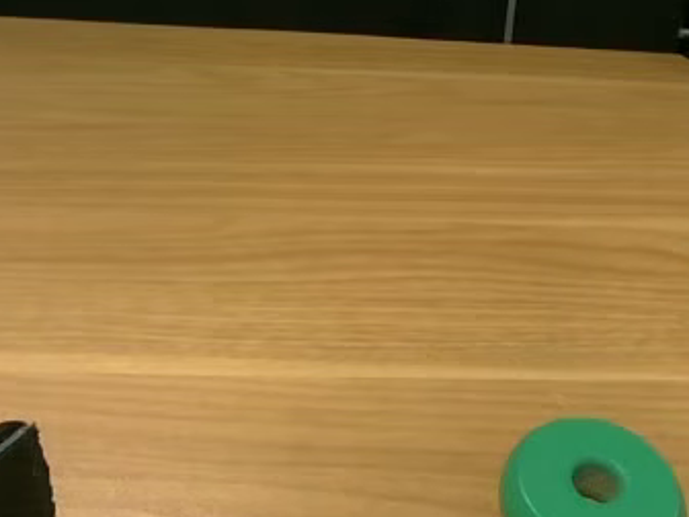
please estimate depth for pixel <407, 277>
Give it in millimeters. 362 mm
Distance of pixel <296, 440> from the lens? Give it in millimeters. 288 mm
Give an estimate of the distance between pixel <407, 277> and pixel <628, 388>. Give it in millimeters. 106 mm
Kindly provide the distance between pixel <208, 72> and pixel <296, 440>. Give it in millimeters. 316 mm
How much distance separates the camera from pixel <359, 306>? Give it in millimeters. 345 mm
